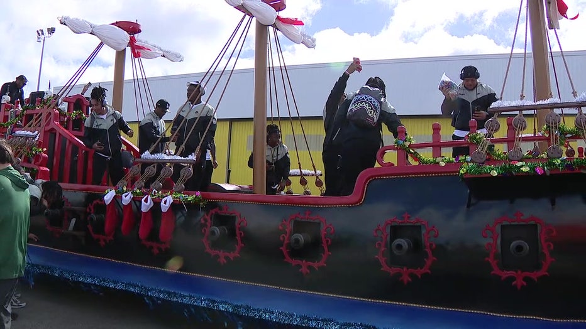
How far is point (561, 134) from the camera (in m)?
2.744
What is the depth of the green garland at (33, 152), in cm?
511.3
